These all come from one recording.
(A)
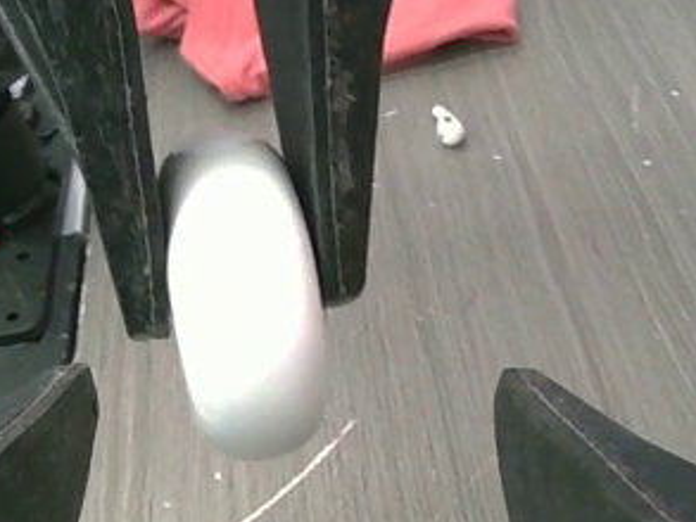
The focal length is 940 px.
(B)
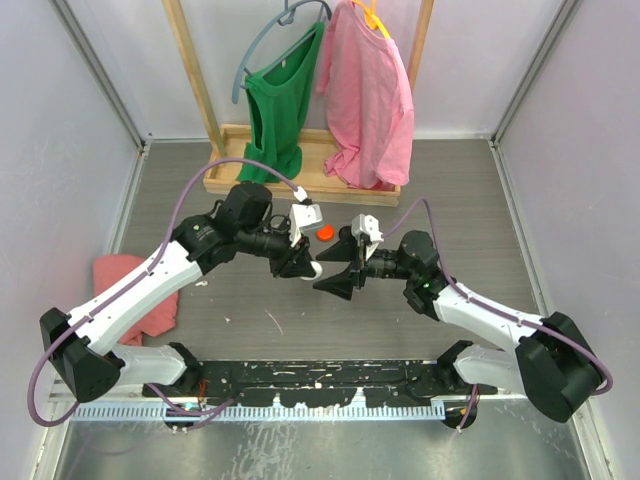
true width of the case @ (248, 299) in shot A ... 2.0 cm
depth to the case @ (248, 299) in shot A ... 12.1 cm
